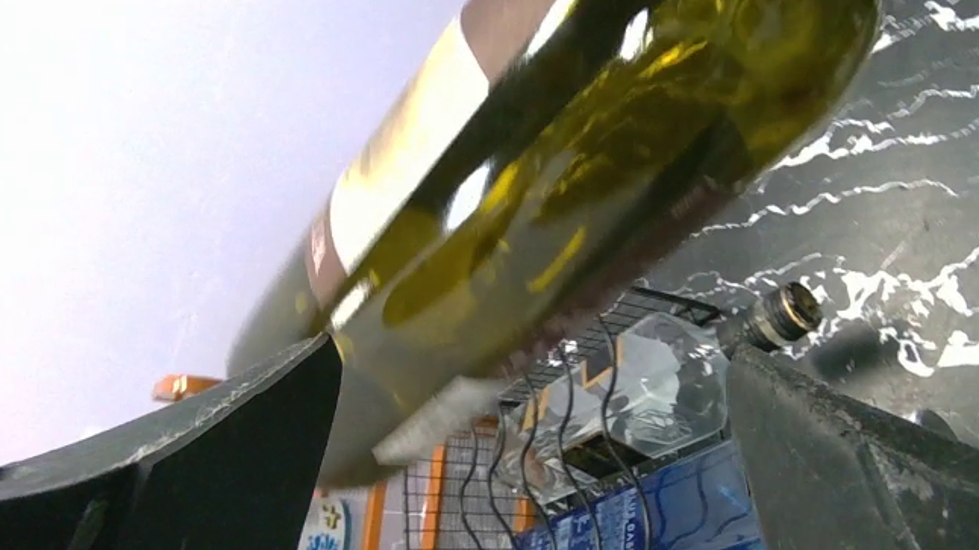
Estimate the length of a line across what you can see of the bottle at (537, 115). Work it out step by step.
True size ≈ 6.5 cm
Edges: (455, 20), (660, 257)
Size in the image = √((660 - 455)² + (257 - 20)²) = 313 px
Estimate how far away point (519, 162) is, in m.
0.13
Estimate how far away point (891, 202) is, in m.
0.37
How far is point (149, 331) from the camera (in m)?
0.61
